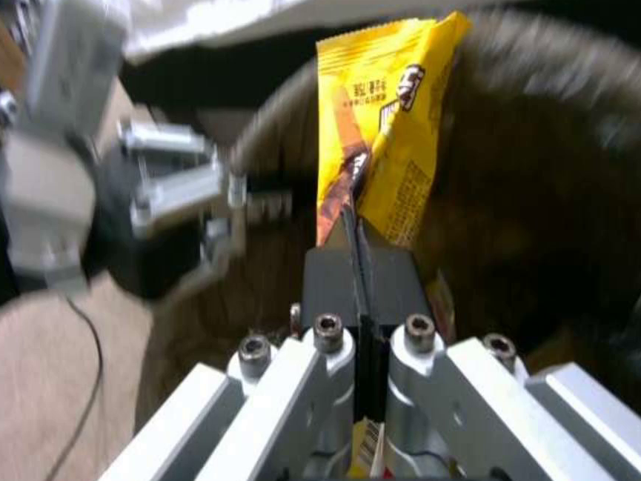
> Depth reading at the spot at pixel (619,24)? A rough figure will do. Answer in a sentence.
Relative to the camera, the spot at pixel (619,24) sits at a depth of 37 cm.
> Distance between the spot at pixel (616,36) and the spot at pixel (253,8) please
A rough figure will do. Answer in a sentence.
A straight line from the spot at pixel (616,36) to the spot at pixel (253,8) would be 44 cm long.
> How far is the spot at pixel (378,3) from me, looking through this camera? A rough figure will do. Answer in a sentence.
The spot at pixel (378,3) is at a depth of 47 cm.
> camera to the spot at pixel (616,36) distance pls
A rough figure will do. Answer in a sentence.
Along the camera's viewing axis, the spot at pixel (616,36) is 37 cm out.
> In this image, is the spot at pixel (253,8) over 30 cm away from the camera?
Yes
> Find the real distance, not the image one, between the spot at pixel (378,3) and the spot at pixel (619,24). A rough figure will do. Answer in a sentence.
distance from the spot at pixel (378,3) to the spot at pixel (619,24) is roughly 26 cm
